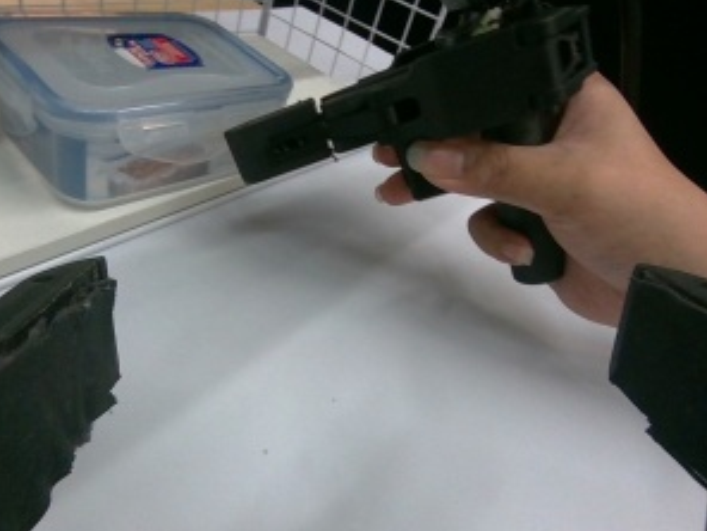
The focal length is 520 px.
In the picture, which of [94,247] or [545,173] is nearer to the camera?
[545,173]

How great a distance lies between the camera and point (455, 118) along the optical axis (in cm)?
18.2

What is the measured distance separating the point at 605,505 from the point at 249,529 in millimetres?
142

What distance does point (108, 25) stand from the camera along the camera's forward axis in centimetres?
24.0

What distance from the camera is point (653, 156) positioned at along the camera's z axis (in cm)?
19.9

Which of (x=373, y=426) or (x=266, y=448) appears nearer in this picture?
(x=266, y=448)

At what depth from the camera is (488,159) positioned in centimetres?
19.3

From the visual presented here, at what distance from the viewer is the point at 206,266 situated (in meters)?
0.24

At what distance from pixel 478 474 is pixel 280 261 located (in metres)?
0.13

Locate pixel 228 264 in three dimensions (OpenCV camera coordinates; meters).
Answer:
(-0.060, -0.001, 0.242)

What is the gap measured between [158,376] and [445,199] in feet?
0.78

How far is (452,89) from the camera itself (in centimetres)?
17.8

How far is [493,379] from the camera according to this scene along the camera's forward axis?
244mm

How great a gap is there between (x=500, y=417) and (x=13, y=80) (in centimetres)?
24.3

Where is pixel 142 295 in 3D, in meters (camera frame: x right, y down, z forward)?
(-0.089, 0.013, 0.211)

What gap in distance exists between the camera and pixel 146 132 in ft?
0.67

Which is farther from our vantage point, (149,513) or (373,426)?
(373,426)

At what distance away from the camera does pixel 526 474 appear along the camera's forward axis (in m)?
0.21

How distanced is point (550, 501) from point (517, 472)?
15 millimetres

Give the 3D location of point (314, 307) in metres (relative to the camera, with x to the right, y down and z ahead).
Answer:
(-0.019, 0.019, 0.241)

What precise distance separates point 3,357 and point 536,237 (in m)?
0.20

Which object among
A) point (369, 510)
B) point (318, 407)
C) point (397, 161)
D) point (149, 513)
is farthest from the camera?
point (397, 161)

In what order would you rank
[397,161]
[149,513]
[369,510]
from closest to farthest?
[149,513] < [369,510] < [397,161]
